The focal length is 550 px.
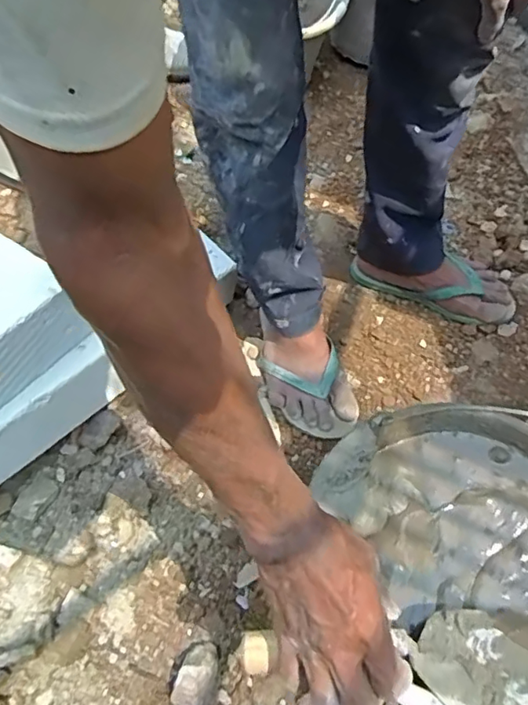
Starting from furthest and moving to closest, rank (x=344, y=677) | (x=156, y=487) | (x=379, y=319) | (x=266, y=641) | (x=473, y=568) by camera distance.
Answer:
(x=379, y=319) → (x=156, y=487) → (x=473, y=568) → (x=266, y=641) → (x=344, y=677)

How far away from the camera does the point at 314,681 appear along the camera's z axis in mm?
402

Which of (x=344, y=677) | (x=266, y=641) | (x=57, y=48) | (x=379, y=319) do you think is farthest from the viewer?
(x=379, y=319)

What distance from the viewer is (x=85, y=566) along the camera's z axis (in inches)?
28.23

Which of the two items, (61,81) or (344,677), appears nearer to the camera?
(61,81)

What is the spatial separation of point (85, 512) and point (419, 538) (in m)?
0.444

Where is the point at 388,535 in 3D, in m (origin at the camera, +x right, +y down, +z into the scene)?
(0.130, 0.189, 0.576)

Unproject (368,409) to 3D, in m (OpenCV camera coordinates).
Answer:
(0.157, 0.085, 0.824)

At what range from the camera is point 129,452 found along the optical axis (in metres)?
0.808

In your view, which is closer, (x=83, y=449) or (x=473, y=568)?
(x=473, y=568)

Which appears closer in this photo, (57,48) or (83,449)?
(57,48)

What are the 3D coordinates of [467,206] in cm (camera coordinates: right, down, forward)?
(38.4, -27.6, 101.0)

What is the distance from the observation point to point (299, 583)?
0.394 metres

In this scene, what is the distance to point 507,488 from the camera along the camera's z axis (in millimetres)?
592

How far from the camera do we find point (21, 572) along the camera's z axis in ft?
2.357

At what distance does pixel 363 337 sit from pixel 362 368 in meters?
0.060

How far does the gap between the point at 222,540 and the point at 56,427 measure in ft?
0.887

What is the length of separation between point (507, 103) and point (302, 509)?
108.0cm

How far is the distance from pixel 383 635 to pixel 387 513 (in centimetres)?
20.9

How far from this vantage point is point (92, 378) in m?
0.751

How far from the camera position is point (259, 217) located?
64.7 cm

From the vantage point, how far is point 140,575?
0.726m

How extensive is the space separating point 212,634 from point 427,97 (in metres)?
0.686
